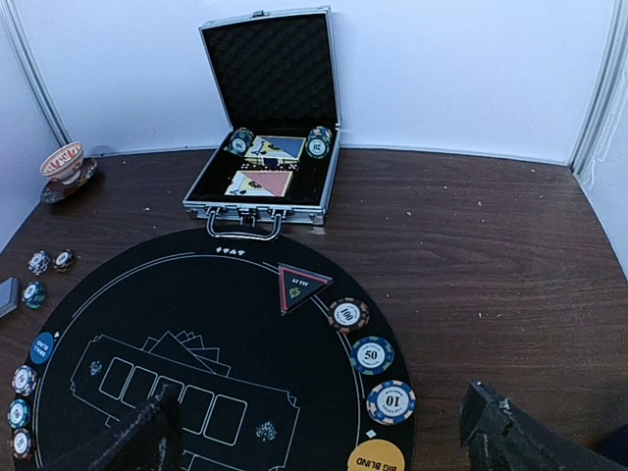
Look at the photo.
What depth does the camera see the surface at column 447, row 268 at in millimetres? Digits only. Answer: 375
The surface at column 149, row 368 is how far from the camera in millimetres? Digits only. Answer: 310
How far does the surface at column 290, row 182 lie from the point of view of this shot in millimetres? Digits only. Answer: 479
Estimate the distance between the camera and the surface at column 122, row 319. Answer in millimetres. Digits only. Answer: 355
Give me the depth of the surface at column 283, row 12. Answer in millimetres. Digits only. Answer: 407
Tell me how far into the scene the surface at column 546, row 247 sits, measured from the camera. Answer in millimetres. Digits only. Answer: 378
